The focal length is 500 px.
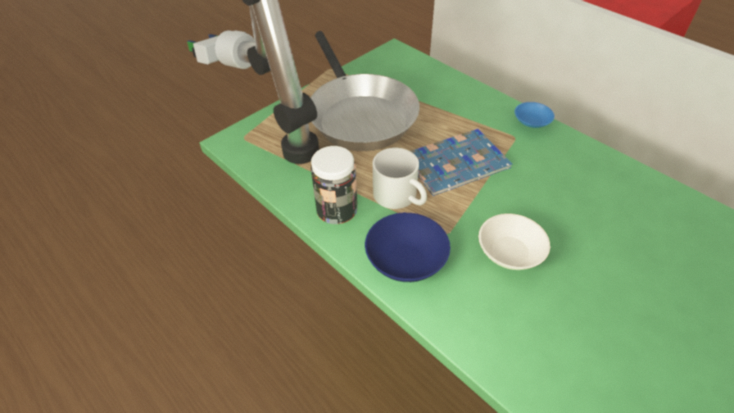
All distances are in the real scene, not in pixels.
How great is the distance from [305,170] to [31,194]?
137.4 cm

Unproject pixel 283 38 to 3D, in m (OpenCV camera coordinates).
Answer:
(-0.144, -0.289, 0.865)

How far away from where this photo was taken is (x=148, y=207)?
5.855 ft

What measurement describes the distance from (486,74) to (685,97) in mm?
509

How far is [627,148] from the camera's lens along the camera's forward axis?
1.216 meters

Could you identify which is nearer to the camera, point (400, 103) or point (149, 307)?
point (400, 103)

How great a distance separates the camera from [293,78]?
912mm

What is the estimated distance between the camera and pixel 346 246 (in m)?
0.883

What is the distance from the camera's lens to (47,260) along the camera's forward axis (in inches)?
64.43

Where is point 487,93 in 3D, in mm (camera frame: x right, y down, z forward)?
(282, -263, 1178)

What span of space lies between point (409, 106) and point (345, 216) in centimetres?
34.4

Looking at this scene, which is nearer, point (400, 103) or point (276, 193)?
point (276, 193)

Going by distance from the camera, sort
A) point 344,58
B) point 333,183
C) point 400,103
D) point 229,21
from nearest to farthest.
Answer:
point 333,183
point 400,103
point 344,58
point 229,21

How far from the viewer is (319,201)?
2.889ft

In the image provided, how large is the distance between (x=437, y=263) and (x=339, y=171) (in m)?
0.221

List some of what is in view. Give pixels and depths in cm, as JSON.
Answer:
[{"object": "pan", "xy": [362, 107], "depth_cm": 114.1}, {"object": "book", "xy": [459, 161], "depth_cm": 100.8}, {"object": "bowl", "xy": [514, 242], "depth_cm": 87.9}, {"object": "jar", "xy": [334, 184], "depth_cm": 83.4}]

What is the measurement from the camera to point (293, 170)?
3.324 ft

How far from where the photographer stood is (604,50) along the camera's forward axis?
112.7 cm
